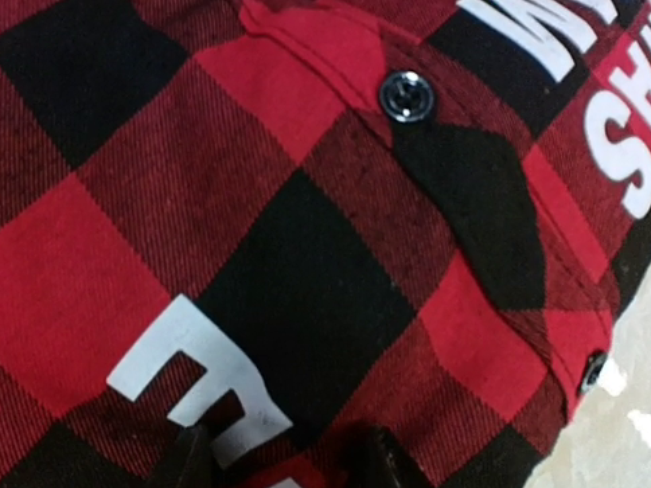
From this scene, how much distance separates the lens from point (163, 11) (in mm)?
97

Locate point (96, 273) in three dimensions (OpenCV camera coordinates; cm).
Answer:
(-4.4, 0.6, 8.1)

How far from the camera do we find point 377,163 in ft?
0.30

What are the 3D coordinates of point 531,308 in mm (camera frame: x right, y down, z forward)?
(46, 15, 95)

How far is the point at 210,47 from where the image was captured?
0.316 ft

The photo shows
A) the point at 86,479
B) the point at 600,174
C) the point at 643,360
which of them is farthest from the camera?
the point at 643,360

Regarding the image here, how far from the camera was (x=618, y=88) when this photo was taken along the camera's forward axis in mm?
115

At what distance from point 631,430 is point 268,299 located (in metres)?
0.14

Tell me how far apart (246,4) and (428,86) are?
2.01 inches

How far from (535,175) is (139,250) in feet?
0.29

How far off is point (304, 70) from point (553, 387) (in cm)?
9.2

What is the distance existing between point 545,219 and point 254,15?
0.09 m

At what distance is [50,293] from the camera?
0.08 meters

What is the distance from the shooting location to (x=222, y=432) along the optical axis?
0.09 meters

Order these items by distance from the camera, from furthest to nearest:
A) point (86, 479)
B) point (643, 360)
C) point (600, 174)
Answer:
1. point (643, 360)
2. point (600, 174)
3. point (86, 479)

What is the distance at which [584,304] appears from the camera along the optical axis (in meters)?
0.10

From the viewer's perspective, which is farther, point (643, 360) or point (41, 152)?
point (643, 360)

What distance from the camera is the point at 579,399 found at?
10.2cm

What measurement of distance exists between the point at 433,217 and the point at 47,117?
84 millimetres

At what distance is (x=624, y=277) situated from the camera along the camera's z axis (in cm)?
10.9

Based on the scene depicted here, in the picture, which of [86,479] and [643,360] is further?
[643,360]

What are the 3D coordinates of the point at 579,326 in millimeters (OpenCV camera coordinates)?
(62, 21, 100)
